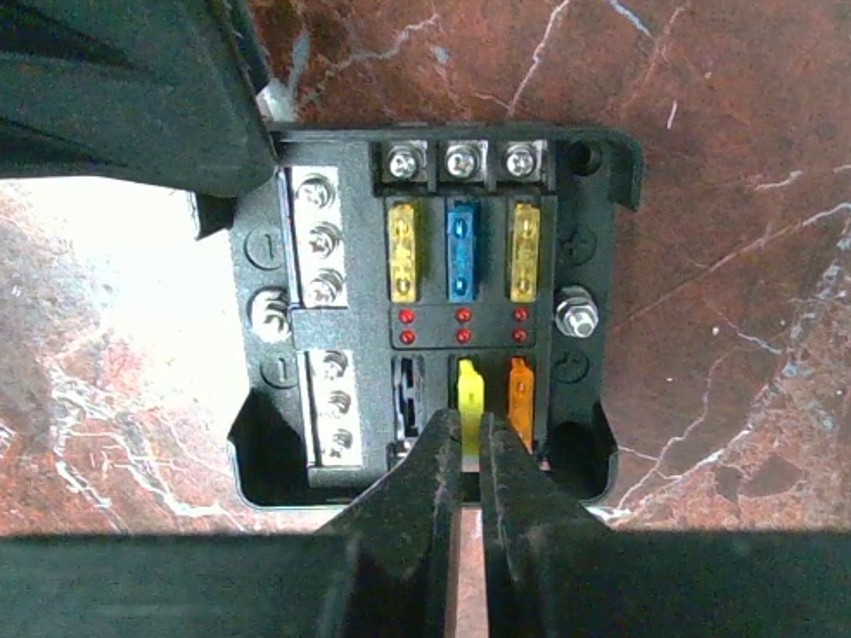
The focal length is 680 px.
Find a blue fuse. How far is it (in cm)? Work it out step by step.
Location: (460, 215)
Endpoints: (461, 204), (461, 301)
Apparent span = 301 − 204 = 97 px
True span ≈ 2.1 cm
Distance = focal length × true span ÷ apparent span = 680 × 2.1 ÷ 97 = 14.7 cm
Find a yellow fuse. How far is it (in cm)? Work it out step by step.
Location: (526, 215)
Endpoints: (522, 302), (527, 205)
Apparent span = √((527 − 522)² + (302 − 205)²) = 97 px
True span ≈ 2.1 cm
Distance = focal length × true span ÷ apparent span = 680 × 2.1 ÷ 97 = 14.7 cm
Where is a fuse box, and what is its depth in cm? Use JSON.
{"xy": [426, 265], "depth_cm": 14.5}
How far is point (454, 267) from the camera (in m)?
0.143
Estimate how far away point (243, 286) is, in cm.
15.2
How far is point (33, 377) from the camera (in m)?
0.177
